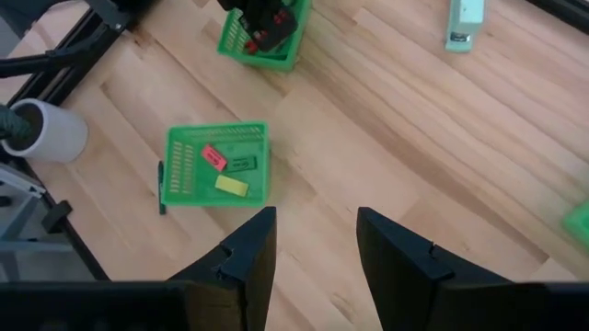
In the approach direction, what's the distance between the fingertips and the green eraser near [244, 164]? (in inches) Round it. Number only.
13

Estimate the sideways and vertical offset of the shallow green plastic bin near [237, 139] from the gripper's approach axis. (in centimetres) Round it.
left: 9 and down: 6

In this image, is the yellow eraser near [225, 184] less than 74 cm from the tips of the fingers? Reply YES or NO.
YES.

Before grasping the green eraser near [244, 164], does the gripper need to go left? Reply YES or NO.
YES.

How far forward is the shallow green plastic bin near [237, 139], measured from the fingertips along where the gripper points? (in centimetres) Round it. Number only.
35

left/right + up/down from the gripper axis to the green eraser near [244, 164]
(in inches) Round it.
left: 3 and down: 4

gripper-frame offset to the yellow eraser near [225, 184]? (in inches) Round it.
left: 4, down: 5 and forward: 12

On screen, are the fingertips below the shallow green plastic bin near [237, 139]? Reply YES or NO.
YES.

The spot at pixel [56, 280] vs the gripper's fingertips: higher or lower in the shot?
Lower.

